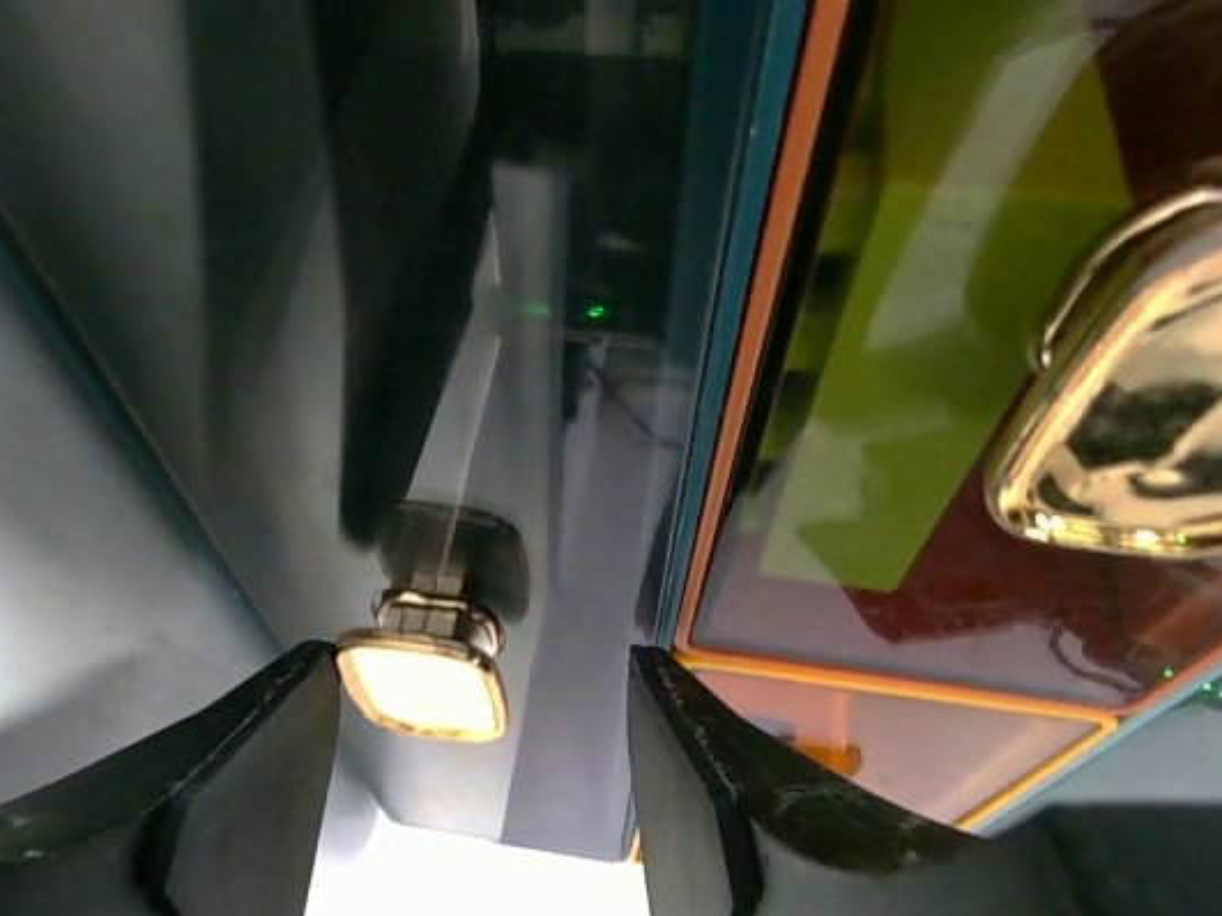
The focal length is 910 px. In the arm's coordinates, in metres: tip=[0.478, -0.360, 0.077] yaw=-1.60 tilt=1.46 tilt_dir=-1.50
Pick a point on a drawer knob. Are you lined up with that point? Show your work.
Drawer knob: pixel (429, 684)
Going straight down, the gripper lands at: (479, 662)
Offset right in the image ≈ -0.009 m
Offset up in the image ≈ 0.005 m (as if seen from straight overhead; perspective puts the point's pixel below the landing spot)
Image right, in the arm's axes = (cos(yaw), sin(yaw)) = (cos(-1.60), sin(-1.60)) = (-0.029, -1.000)
Image up, in the arm's axes = (-sin(yaw), cos(yaw)) = (1.000, -0.029)
Move = offset right × image right + offset up × image up = -0.009 × (-0.029, -1.000) + 0.005 × (1.000, -0.029) = (0.005, 0.009) m
New position = tip + move = (0.478, -0.360) + (0.005, 0.009) = (0.483, -0.351) m
Distance to move = √(0.005² + 0.009²) = 0.010 m
Lined up (within 0.02 m)? 0.010 < 0.02, so yes
